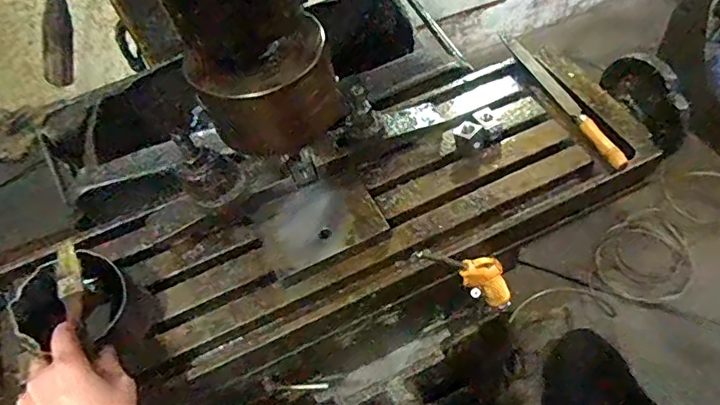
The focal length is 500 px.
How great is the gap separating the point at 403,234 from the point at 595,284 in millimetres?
1083

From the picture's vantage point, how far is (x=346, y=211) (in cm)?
55.5

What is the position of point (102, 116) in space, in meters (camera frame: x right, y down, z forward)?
(-0.344, -0.113, 0.726)

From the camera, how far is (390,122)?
23.10 inches

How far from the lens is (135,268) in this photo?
0.570m

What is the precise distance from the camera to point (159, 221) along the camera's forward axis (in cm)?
59.1

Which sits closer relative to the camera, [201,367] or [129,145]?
[201,367]

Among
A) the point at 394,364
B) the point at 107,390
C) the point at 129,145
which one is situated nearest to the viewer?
the point at 107,390

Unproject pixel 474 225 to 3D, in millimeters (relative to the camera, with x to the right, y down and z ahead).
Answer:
(131, 27, 555)

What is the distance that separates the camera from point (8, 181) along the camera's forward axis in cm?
137.2

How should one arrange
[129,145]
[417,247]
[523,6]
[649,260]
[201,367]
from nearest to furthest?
[201,367] < [417,247] < [129,145] < [649,260] < [523,6]

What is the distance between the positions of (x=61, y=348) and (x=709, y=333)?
1.498 metres

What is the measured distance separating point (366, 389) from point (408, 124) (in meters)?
0.334

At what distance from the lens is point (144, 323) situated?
53.0 centimetres

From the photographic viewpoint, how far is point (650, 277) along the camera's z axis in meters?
1.372

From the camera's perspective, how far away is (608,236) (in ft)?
4.707

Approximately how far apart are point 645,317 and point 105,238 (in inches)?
53.64

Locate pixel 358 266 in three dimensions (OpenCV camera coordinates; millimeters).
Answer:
(0, 70, 534)

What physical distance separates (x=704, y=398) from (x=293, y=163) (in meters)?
1.306

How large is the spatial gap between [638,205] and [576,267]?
305mm

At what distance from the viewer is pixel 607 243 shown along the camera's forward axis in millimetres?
1431

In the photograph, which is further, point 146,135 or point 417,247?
point 146,135

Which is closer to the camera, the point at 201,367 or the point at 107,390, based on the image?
the point at 107,390
